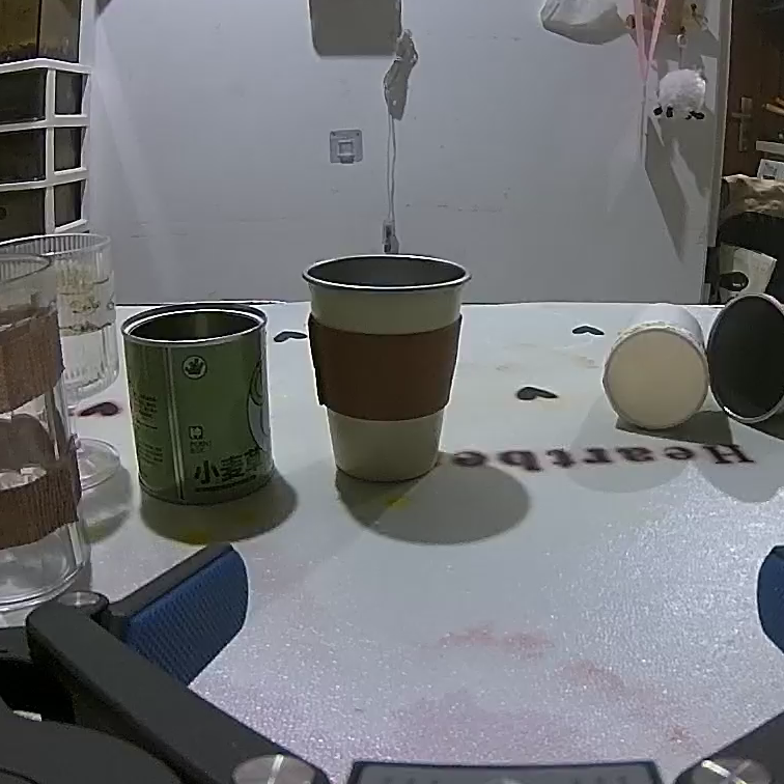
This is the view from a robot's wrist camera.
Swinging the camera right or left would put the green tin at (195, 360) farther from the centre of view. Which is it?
right

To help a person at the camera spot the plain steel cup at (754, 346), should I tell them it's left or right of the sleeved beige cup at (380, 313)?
right

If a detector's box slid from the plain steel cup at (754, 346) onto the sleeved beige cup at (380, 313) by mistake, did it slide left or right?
left

